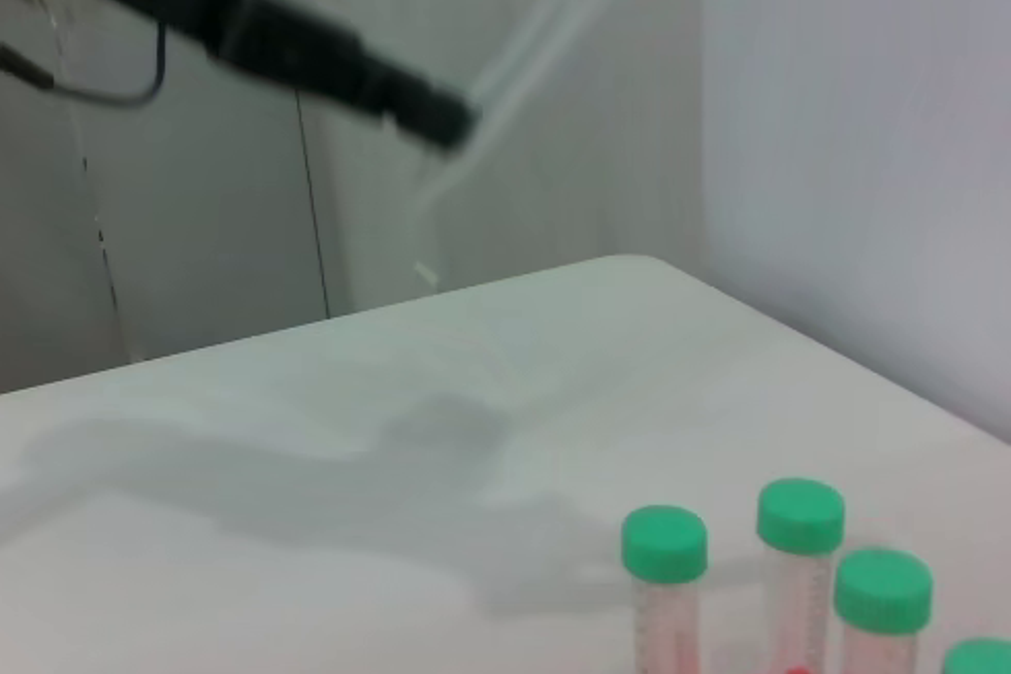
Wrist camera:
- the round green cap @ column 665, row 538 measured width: 2.5 centimeters
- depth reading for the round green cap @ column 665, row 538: 38.1 centimeters
